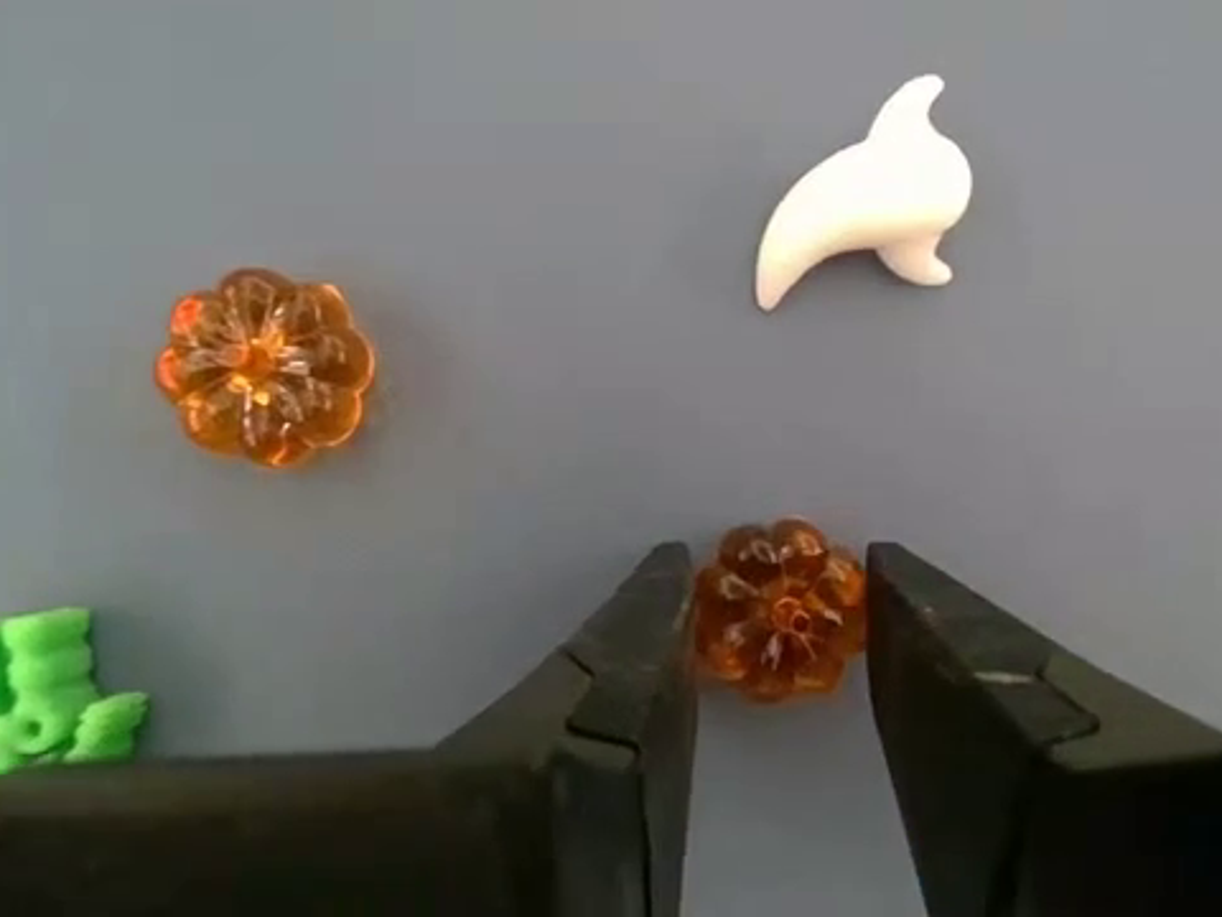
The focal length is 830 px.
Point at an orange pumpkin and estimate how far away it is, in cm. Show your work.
Pixel: (775, 607)
Opposite edges: (780, 520), (780, 701)
Size in the image = 701 - 520 = 181 px
Physical size: about 2.2 cm
Distance = focal length * physical size / size in the image = 830 * 2.2 / 181 = 10.1 cm
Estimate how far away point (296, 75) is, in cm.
10.3
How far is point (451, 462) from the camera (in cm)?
10.5
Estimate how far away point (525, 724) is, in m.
0.06
